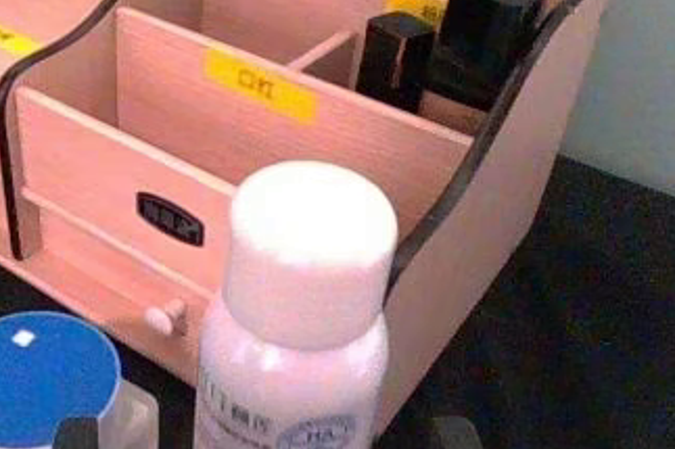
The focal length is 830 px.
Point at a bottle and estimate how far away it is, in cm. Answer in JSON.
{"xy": [295, 351], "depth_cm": 17.2}
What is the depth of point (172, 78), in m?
0.34
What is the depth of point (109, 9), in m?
0.34
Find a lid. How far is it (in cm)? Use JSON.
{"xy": [312, 224], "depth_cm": 16.4}
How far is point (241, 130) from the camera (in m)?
0.33
